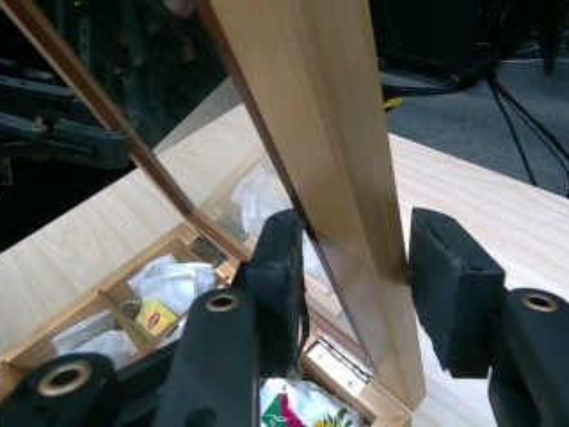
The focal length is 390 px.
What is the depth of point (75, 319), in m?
0.28
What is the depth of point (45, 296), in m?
0.39
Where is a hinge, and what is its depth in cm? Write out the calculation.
Location: (347, 372)
Edges: (313, 344), (364, 385)
Span in the image = sqrt((364 - 313)**2 + (385 - 344)**2) = 65 px
Real span ~ 3.8 cm
Distance = focal length * real span / span in the image = 390 * 3.8 / 65 = 22.8 cm
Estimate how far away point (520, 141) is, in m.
1.40
